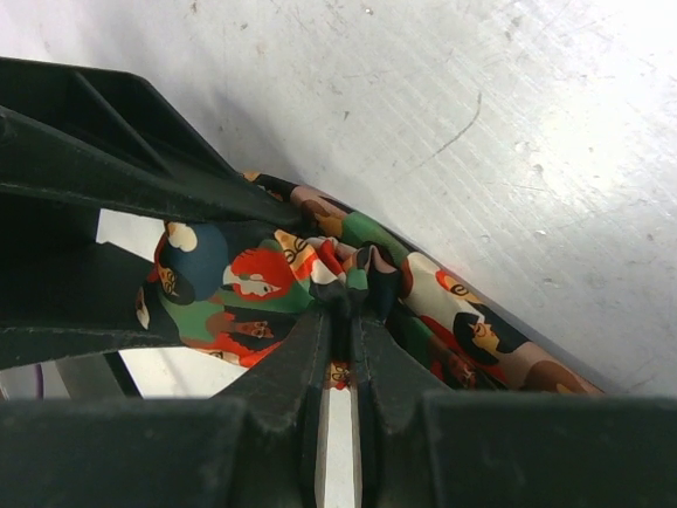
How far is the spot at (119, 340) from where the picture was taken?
15.2 centimeters
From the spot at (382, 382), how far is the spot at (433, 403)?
5.0 centimeters
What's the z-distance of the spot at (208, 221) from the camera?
14.0 centimeters
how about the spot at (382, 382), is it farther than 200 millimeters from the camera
no
